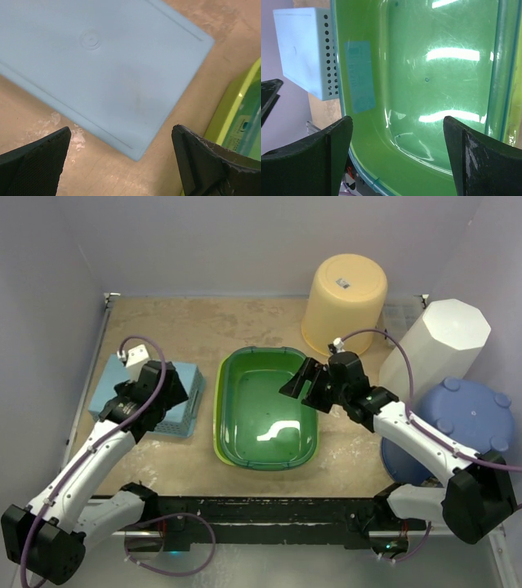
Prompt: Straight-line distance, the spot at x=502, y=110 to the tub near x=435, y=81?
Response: 13.9 cm.

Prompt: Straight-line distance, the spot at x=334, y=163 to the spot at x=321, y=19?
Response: 32.2 cm.

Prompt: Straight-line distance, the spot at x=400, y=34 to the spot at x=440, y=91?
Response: 12.1 cm.

